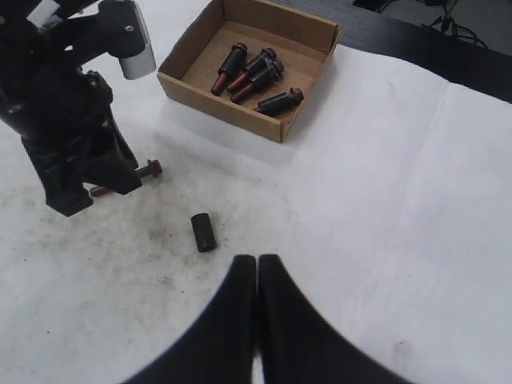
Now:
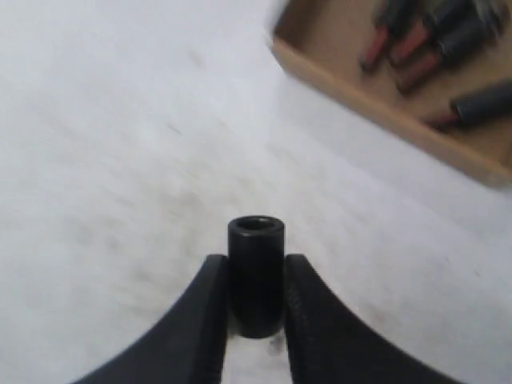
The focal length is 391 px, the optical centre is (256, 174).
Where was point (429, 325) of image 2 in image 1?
[246, 215]
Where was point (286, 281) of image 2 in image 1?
on the gripper
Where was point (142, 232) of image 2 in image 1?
[27, 185]
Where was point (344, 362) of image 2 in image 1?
on the gripper
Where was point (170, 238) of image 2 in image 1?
hidden
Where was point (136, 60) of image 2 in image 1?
hidden
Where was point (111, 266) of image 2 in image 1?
out of view
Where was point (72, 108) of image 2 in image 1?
out of view
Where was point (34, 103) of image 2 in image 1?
out of view
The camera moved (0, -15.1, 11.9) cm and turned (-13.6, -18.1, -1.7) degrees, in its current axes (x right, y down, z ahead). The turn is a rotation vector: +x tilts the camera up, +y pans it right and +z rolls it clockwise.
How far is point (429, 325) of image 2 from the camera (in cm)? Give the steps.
Same point in image 1: (246, 215)
Lens distortion: small
Corrected for the turn = (246, 215) rotated by (13.6, 18.1, 1.7) degrees = (374, 122)
Disparity in y = 122 - 325 = -203 px
Pixels from centre = 122 - 174 = -52 px
Depth = (focal length × move down - pixels from centre × move ahead) / disparity = (391 × (-15.1) - (-52) × 11.9) / (-203) = (-5904.1 - (-618.8)) / (-203) = -5285.3 / (-203) = 26.0 cm
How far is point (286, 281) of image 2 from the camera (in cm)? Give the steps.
Same point in image 1: it moves with the camera, so can't triangulate
Depth by eye ≈ 10.7 cm
